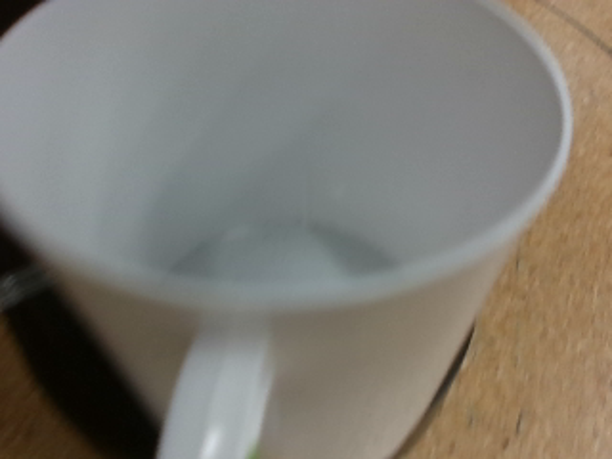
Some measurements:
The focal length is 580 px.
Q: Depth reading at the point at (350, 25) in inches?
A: 4.2
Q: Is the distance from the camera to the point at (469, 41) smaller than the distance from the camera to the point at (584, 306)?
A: yep
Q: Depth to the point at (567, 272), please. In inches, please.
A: 7.6
